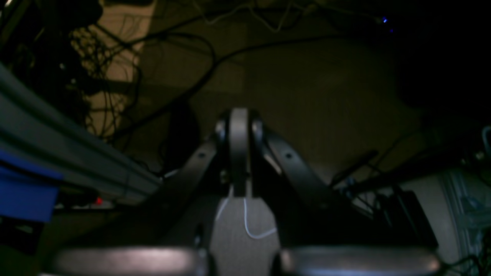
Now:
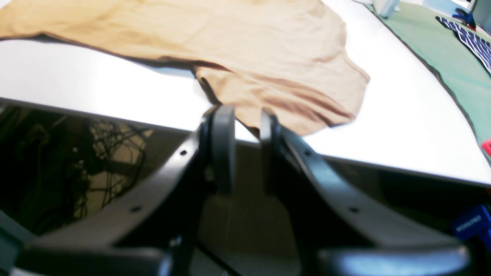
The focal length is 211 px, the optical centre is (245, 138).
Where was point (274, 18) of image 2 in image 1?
out of view
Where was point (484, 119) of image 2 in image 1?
out of view
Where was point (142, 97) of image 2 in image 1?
out of view
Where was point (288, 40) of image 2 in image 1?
out of view
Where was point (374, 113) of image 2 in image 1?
out of view
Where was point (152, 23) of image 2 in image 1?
out of view
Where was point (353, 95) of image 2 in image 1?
out of view
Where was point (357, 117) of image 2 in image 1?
out of view
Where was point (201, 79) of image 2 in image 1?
out of view
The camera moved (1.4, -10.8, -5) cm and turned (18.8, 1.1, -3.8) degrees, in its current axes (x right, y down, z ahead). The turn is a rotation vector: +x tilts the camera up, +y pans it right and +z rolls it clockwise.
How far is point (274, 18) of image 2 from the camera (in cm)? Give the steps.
In image 1: out of view, so can't triangulate
Depth ≈ 40.3 cm
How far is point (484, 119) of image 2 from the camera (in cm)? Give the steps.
In image 1: out of view, so can't triangulate
Depth ≈ 31.2 cm
